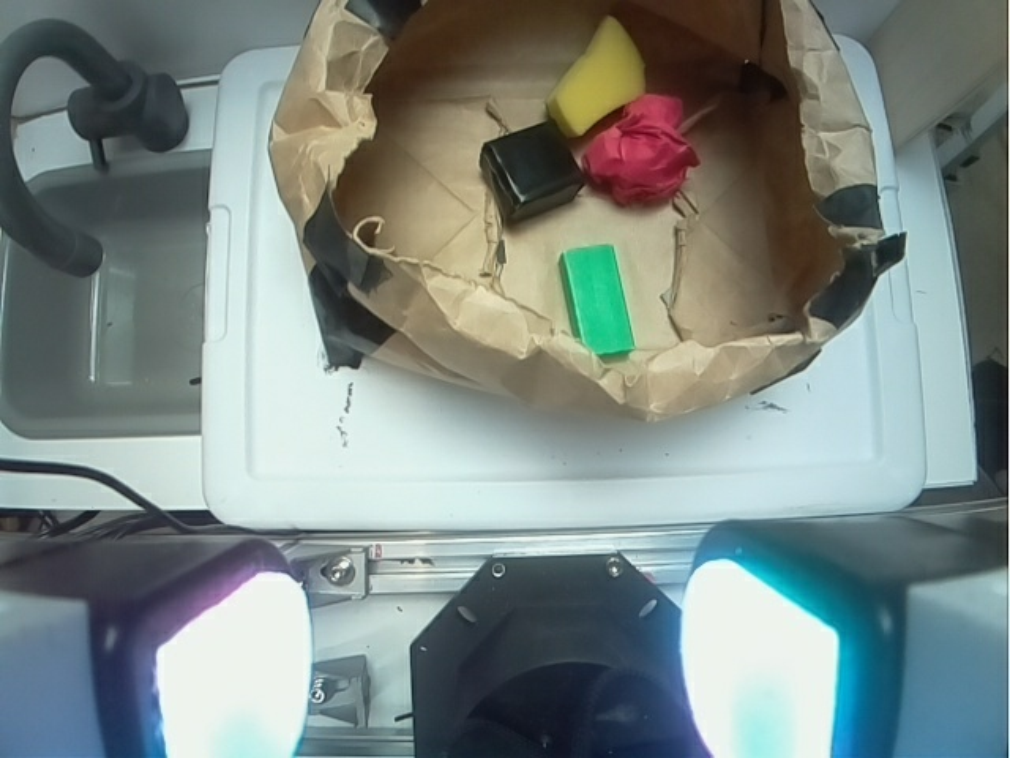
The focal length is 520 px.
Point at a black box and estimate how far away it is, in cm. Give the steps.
Pixel: (531, 169)
Opposite edges: (492, 187), (571, 153)
Size in pixels = √((571 − 492)² + (187 − 153)²) = 86 px
Physical size ≈ 4.7 cm
Depth = focal length × physical size / size in pixels = 520 × 4.7 / 86 = 28.4 cm
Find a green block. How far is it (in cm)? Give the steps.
Pixel: (598, 296)
Opposite edges: (568, 309), (624, 297)
Size in pixels = √((624 − 568)² + (309 − 297)²) = 57 px
Physical size ≈ 3.1 cm
Depth = focal length × physical size / size in pixels = 520 × 3.1 / 57 = 28.3 cm
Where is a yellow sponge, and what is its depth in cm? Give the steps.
Pixel: (598, 78)
Opposite edges: (547, 113), (635, 47)
Size in pixels = √((635 − 547)² + (113 − 47)²) = 110 px
Physical size ≈ 5.9 cm
Depth = focal length × physical size / size in pixels = 520 × 5.9 / 110 = 27.9 cm
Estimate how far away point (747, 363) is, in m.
0.189
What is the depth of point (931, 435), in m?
0.283
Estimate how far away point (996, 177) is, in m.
0.291
